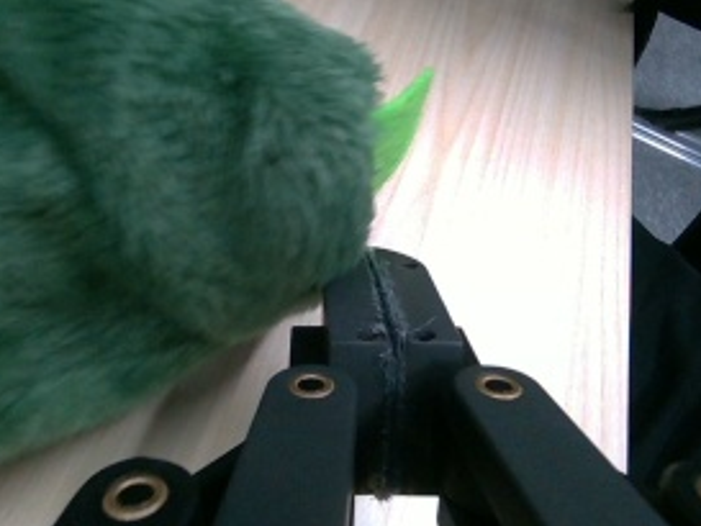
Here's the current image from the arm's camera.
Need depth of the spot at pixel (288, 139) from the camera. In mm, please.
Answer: 88 mm.
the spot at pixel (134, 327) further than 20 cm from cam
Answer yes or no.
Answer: No.
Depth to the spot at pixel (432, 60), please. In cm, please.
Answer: 19.9 cm.
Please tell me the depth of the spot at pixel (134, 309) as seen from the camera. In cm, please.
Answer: 9.6 cm.
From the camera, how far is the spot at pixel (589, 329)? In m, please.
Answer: 0.164 m.
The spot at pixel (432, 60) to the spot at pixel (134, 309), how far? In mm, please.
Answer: 146 mm.
